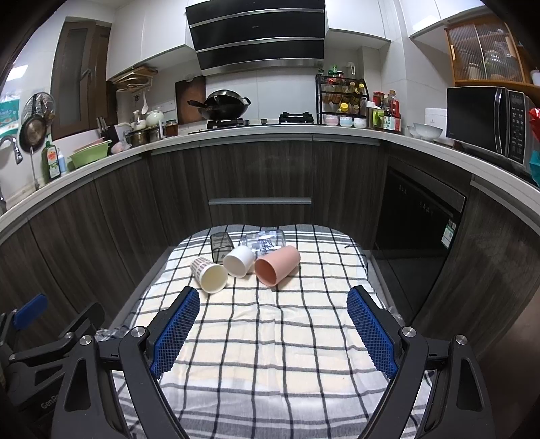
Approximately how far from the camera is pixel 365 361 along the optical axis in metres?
0.293

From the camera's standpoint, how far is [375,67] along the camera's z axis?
988mm

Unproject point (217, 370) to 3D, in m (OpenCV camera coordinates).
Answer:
(-0.097, 0.241, 0.296)

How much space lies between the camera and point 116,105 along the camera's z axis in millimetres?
1177

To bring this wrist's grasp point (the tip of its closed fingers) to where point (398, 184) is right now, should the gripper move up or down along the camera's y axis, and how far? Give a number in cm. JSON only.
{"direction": "up", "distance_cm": 25.5}

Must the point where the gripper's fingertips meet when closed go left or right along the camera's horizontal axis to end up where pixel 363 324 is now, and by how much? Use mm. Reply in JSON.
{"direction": "right", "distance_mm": 43}

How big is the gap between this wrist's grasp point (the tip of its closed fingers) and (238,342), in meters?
0.289

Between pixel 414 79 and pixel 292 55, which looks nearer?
pixel 414 79

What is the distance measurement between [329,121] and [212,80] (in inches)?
38.06

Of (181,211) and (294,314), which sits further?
(181,211)

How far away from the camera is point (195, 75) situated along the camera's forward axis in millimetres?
1211

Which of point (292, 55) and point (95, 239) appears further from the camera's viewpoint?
point (292, 55)

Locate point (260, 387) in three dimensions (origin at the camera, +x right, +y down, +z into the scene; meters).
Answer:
(-0.021, 0.253, 0.270)

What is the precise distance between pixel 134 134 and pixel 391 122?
182.4 cm

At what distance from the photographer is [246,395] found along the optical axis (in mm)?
259

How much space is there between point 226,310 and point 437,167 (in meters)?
0.758

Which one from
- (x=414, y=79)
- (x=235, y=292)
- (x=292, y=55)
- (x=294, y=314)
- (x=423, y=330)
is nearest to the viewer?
(x=294, y=314)

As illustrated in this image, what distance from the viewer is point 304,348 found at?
336 millimetres

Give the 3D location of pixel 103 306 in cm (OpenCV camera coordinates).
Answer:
(-82.5, 36.0, 71.2)

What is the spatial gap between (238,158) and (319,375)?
1008mm

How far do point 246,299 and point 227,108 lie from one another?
1.106 metres

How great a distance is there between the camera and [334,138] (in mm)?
929

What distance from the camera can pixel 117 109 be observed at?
1205 millimetres

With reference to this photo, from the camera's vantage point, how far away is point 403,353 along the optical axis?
0.060 metres

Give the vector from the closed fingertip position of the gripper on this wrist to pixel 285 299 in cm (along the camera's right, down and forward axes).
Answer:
(2.6, 11.5, 32.2)

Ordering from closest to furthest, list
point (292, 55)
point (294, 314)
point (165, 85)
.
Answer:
point (294, 314) → point (292, 55) → point (165, 85)

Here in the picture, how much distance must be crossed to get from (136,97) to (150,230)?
4.020 ft
